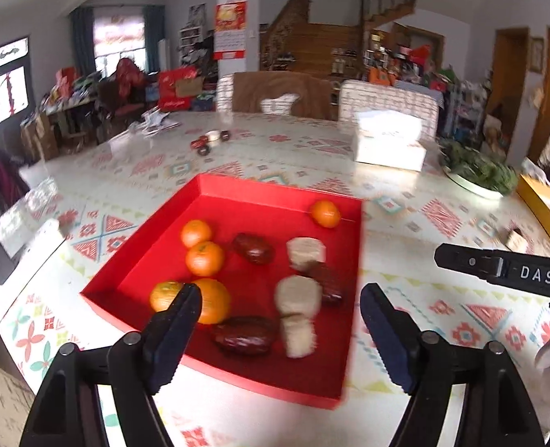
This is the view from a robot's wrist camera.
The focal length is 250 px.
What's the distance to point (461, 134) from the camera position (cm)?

I'd estimate 290.7 cm.

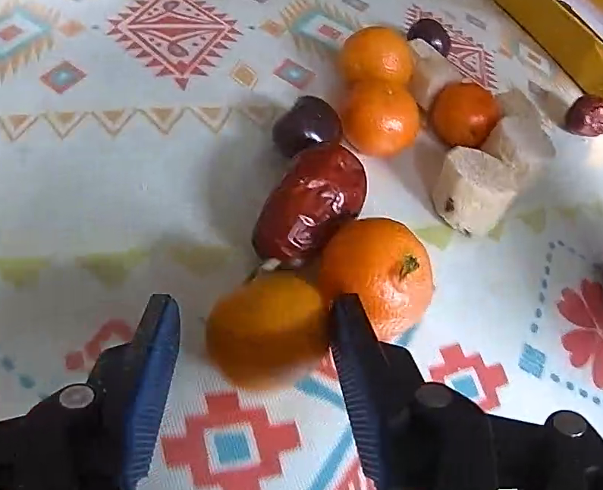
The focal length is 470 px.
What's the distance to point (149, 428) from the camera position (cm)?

I'd estimate 8.6 cm.

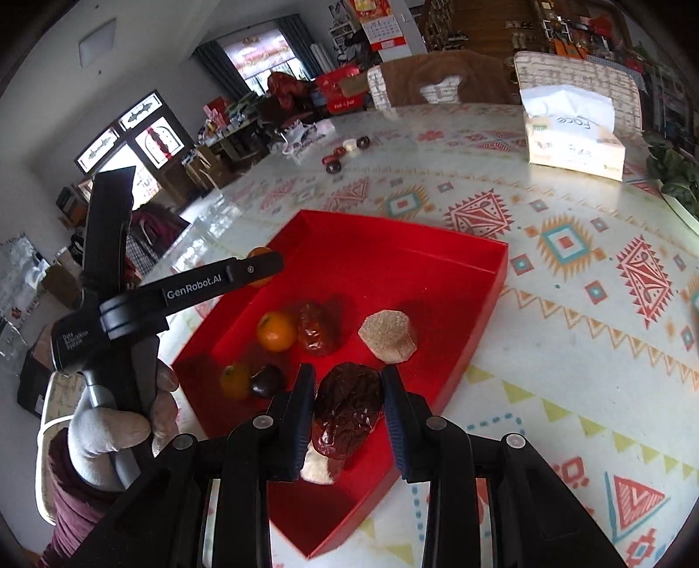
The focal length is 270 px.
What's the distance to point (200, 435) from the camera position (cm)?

I'd estimate 21.2 cm.

